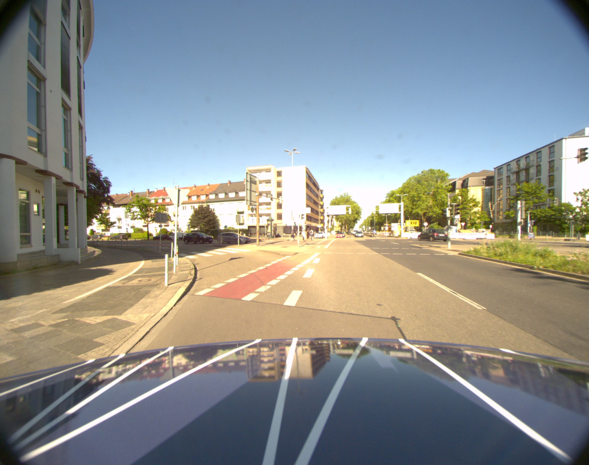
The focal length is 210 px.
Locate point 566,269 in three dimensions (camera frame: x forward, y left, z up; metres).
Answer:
(6.27, -8.21, -1.06)

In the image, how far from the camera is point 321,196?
79078 mm

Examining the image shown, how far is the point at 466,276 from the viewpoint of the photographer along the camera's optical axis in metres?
7.00

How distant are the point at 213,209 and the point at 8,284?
54.1m

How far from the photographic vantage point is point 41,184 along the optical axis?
10714 mm

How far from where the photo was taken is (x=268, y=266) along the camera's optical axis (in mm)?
9681

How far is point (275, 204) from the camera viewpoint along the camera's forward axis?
52389mm

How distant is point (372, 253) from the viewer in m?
14.5

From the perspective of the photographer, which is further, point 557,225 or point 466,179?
point 466,179

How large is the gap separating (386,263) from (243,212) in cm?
4870

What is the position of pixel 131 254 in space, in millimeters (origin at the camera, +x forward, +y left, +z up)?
(15412, 12216, -1483)

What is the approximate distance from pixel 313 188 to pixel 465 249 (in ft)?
159

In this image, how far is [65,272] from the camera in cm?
830

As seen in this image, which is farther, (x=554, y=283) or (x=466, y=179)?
(x=466, y=179)

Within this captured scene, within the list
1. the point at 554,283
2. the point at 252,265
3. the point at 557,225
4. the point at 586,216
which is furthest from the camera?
the point at 557,225

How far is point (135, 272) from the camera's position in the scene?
8.41 metres

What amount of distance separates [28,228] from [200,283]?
1008cm

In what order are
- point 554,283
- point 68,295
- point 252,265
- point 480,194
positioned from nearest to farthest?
point 68,295, point 554,283, point 252,265, point 480,194

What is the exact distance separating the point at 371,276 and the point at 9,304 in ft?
31.3

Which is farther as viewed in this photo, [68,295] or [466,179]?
[466,179]

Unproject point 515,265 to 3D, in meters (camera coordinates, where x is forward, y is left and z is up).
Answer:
(7.82, -8.33, -1.14)

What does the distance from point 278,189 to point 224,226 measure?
56.9ft

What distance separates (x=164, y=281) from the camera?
22.3ft
